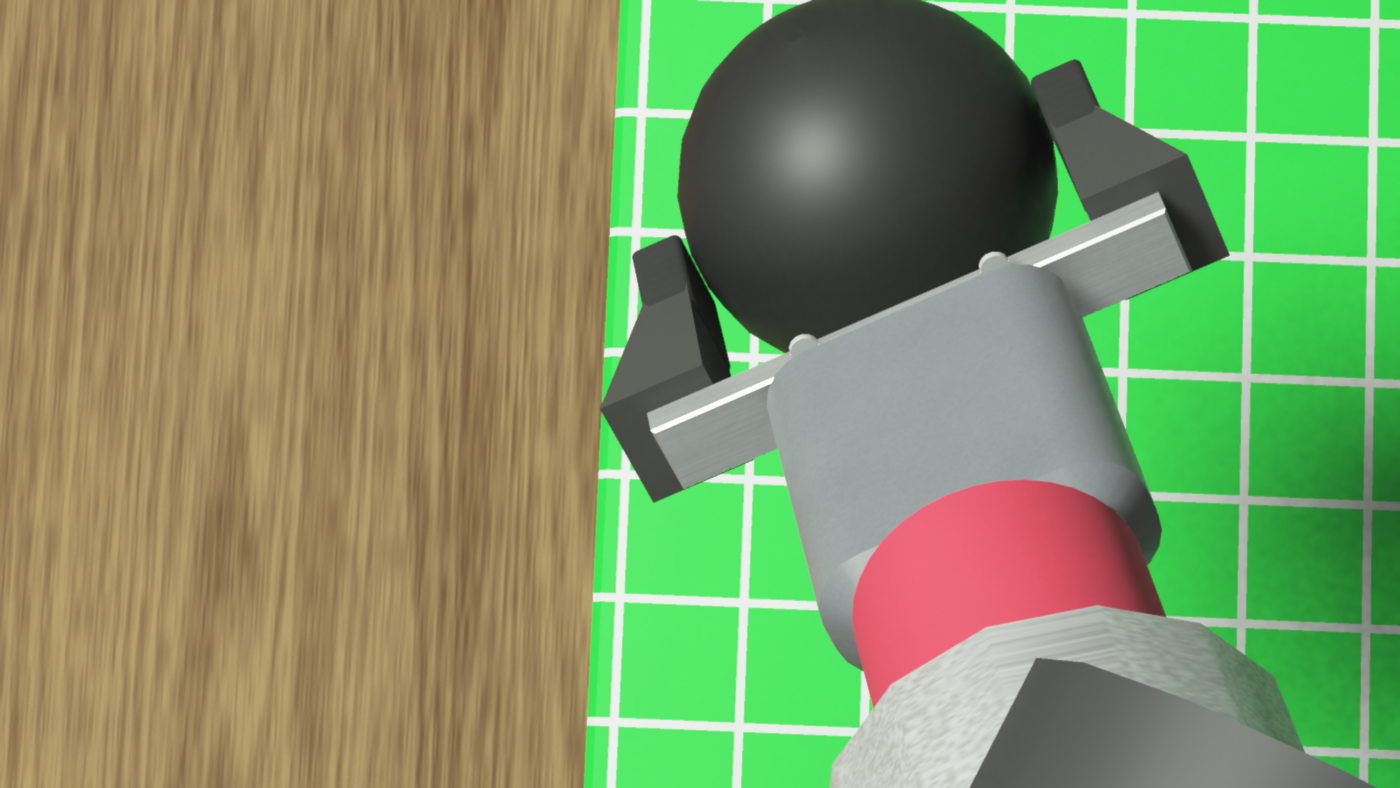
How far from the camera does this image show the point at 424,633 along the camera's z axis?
5.238 ft

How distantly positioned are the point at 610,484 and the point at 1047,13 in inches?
5.97

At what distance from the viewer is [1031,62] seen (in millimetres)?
872

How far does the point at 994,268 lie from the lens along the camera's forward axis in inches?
23.87

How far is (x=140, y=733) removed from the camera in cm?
159.0

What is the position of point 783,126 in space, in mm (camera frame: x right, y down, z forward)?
(14, -45, 629)

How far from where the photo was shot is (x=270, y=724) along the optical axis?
5.219 feet

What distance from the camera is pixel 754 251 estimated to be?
0.634 meters

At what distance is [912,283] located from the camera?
63.0cm

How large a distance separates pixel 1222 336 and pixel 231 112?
0.844 meters

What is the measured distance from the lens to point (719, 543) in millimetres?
855

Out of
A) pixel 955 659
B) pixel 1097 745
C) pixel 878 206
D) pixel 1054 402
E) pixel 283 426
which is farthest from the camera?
pixel 283 426

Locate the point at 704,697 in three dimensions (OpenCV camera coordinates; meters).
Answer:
(0.001, 0.069, 0.849)

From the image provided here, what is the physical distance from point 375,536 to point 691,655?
76.5cm

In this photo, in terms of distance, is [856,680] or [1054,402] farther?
[856,680]

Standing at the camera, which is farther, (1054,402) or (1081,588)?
(1054,402)

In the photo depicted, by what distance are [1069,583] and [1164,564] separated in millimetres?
331
